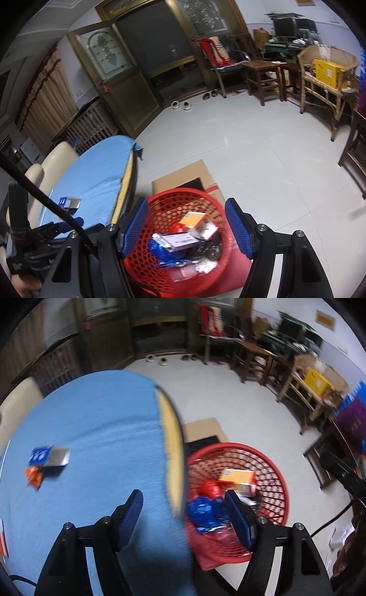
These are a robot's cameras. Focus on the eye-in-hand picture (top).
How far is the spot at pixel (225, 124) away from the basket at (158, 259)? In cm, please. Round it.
About 141 cm, straight-line.

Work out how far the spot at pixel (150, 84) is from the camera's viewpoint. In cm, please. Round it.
Around 216 cm.

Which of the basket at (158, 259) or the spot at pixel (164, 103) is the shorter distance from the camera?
Going with the basket at (158, 259).

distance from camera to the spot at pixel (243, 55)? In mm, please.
About 1618 mm.

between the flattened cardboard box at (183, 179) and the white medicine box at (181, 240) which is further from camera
The flattened cardboard box, I'd say.

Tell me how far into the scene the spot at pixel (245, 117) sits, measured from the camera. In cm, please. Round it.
Roughly 139 cm from the viewpoint.

